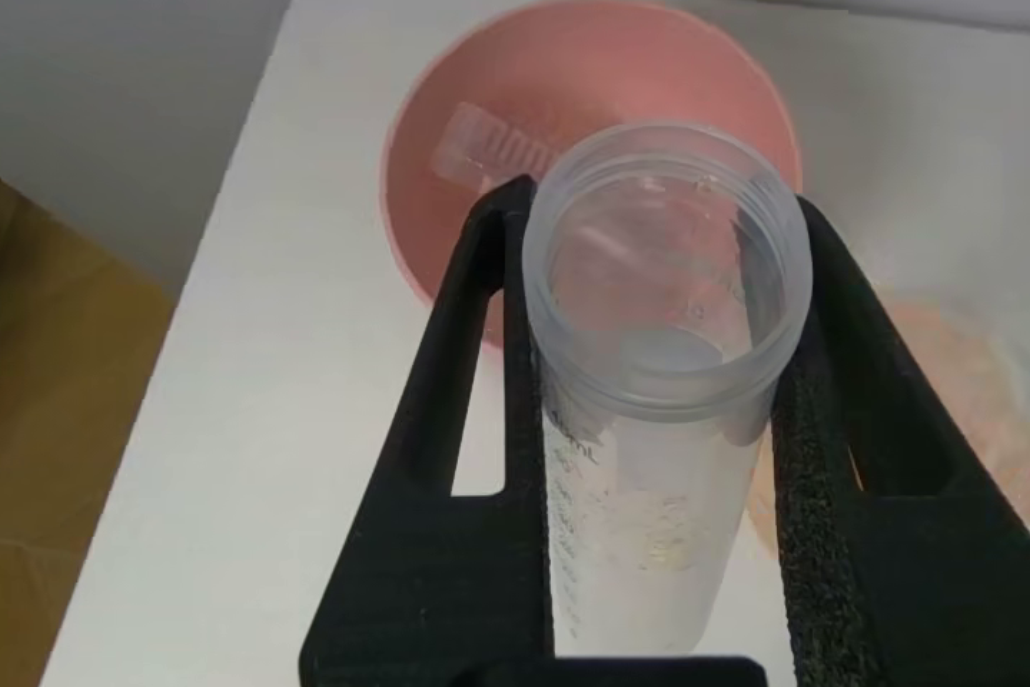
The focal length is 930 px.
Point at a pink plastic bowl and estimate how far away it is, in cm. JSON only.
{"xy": [577, 66], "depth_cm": 37.8}
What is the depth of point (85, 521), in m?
1.133
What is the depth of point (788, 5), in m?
0.438
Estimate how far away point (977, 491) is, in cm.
7.6
